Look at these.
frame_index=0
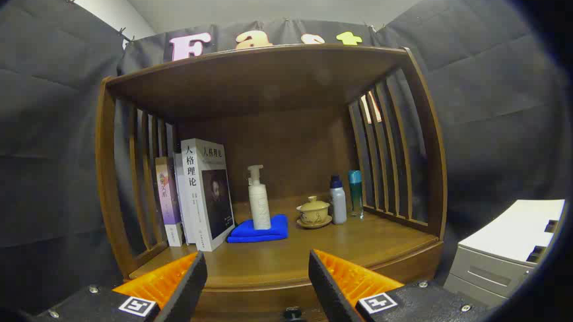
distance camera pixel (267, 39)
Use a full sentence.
Relative to the camera, pixel (267, 39) sits at a depth of 41.6 in.

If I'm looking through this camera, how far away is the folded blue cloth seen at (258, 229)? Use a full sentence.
From the lens, the folded blue cloth seen at (258, 229) is about 18.0 in away.

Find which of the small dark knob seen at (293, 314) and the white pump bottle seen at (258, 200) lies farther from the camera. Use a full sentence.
Given the small dark knob seen at (293, 314) and the white pump bottle seen at (258, 200), the farther one from the lens is the white pump bottle.

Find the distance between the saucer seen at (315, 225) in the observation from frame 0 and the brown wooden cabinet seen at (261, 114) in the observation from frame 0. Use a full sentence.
The Euclidean distance from the saucer seen at (315, 225) in the observation from frame 0 to the brown wooden cabinet seen at (261, 114) in the observation from frame 0 measures 15.1 in.

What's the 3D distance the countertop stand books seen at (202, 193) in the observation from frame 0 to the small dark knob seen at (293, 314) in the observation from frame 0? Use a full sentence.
The estimated distance from the small dark knob seen at (293, 314) in the observation from frame 0 to the countertop stand books seen at (202, 193) in the observation from frame 0 is 12.0 in.

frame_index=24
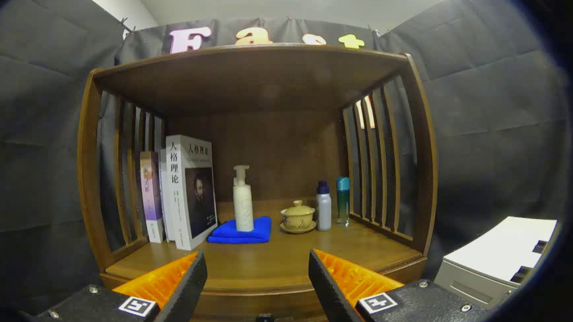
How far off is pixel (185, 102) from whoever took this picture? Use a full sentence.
The camera sees pixel (185, 102) at a depth of 17.4 in.

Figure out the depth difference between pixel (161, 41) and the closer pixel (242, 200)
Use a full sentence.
Subtracting the depth of pixel (242, 200) from that of pixel (161, 41) gives 17.0 in.

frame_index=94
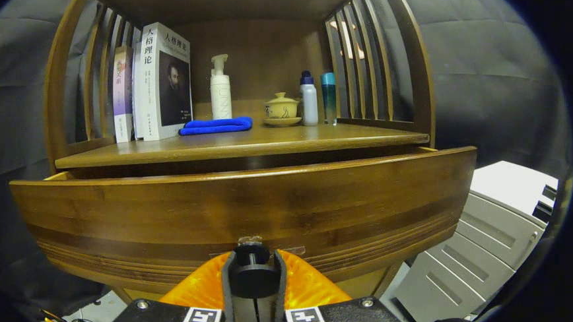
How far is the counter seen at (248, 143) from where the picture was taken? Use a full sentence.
The image puts the counter seen at (248, 143) at a depth of 8.8 in.

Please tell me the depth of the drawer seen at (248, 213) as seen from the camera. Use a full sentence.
The range from the camera to the drawer seen at (248, 213) is 5.7 in.

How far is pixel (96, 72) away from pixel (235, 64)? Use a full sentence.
Between pixel (96, 72) and pixel (235, 64), the distance is 14.0 in.

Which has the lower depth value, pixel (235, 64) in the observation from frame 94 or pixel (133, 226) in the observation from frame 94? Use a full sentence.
Comparing pixel (235, 64) in the observation from frame 94 with pixel (133, 226) in the observation from frame 94, the nearer to the camera is pixel (133, 226) in the observation from frame 94.

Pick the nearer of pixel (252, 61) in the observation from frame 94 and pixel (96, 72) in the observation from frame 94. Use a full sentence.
Checking pixel (252, 61) in the observation from frame 94 against pixel (96, 72) in the observation from frame 94, the one with less depth is pixel (96, 72) in the observation from frame 94.

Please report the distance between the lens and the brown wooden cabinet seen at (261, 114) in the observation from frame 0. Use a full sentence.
The distance from the camera to the brown wooden cabinet seen at (261, 114) in the observation from frame 0 is 24.5 in.

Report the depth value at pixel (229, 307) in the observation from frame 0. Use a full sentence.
The range from the camera to pixel (229, 307) in the observation from frame 0 is 9.2 in.

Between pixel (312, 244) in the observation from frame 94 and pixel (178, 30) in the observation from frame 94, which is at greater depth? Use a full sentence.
Of pixel (312, 244) in the observation from frame 94 and pixel (178, 30) in the observation from frame 94, the more distant from the viewpoint is pixel (178, 30) in the observation from frame 94.

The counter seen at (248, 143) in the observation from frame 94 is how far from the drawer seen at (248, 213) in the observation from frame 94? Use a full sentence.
The direct distance between the drawer seen at (248, 213) in the observation from frame 94 and the counter seen at (248, 143) in the observation from frame 94 works out to 4.0 in.

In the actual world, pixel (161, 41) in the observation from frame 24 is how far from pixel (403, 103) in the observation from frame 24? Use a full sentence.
The Euclidean distance from pixel (161, 41) in the observation from frame 24 to pixel (403, 103) in the observation from frame 24 measures 58.9 in.

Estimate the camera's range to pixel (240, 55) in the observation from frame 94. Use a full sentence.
Measured from the camera, pixel (240, 55) in the observation from frame 94 is 20.0 in away.

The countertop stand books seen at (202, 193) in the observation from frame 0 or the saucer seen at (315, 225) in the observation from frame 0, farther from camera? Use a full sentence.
Between the countertop stand books seen at (202, 193) in the observation from frame 0 and the saucer seen at (315, 225) in the observation from frame 0, the one lying at greater depth is the saucer.

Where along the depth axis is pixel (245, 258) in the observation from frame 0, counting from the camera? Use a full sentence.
Pixel (245, 258) in the observation from frame 0 has a depth from the camera of 13.8 in.

